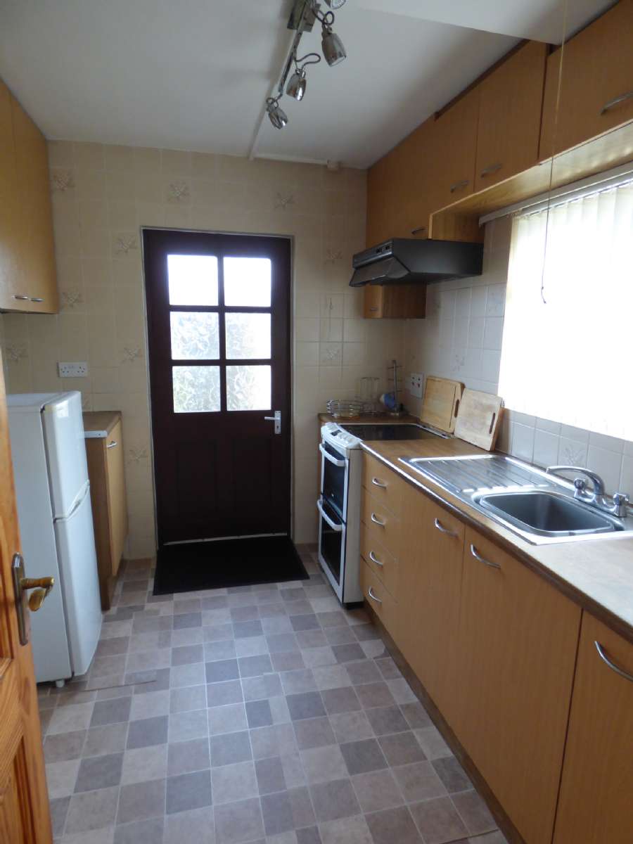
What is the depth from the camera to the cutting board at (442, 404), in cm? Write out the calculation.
Opposite edges: (446, 378), (433, 428)
Actual size across the line of sight ≈ 29.6 cm
Apparent size = √((446 − 433)² + (428 − 378)²) = 52 px
Focal length ≈ 490 px
Distance = focal length × actual size / apparent size = 490 × 29.6 / 52 = 278.9 cm
